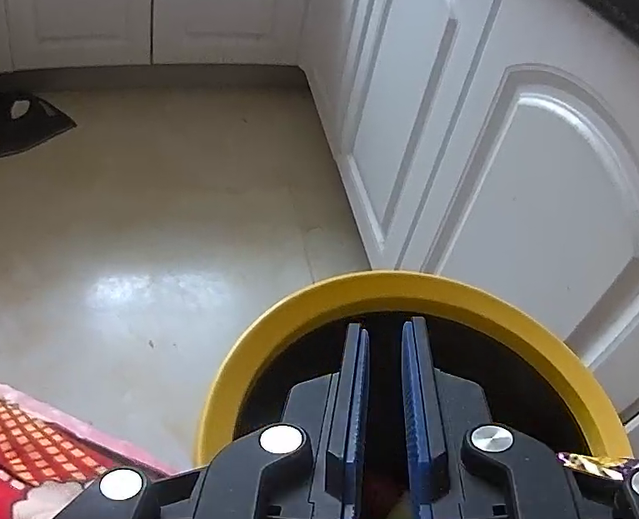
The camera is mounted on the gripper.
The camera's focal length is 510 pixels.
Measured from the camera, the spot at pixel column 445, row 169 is 62cm away.
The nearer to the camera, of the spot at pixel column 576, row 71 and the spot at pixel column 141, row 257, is the spot at pixel column 576, row 71.
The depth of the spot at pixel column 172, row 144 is 124cm.
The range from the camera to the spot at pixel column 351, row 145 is 100cm.
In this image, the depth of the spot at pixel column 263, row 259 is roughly 104cm.
